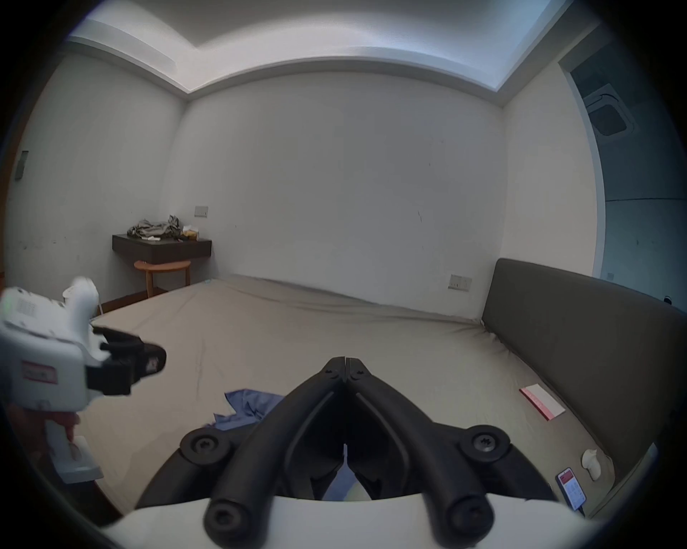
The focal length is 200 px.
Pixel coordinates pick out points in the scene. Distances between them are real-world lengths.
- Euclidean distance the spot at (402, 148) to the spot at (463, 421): 153 centimeters
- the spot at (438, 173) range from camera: 121 centimeters
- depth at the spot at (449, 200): 123 centimeters
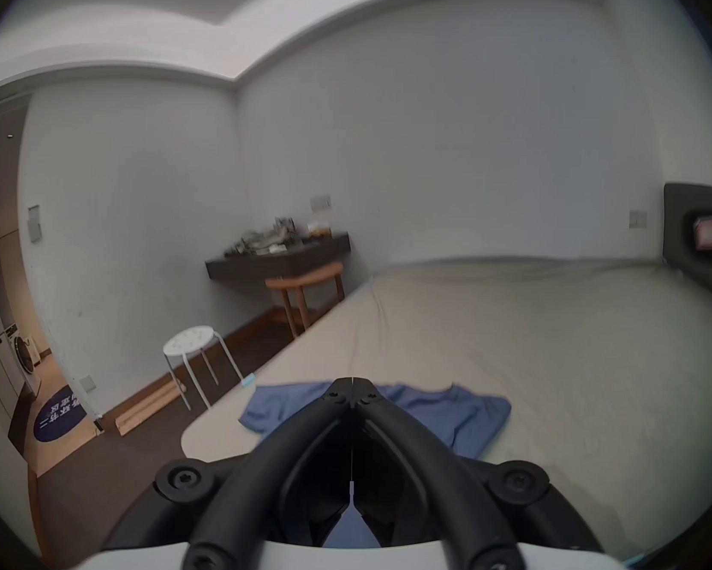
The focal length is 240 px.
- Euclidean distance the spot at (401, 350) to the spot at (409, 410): 23 centimeters
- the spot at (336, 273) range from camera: 126 centimeters
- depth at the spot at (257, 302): 215 centimeters
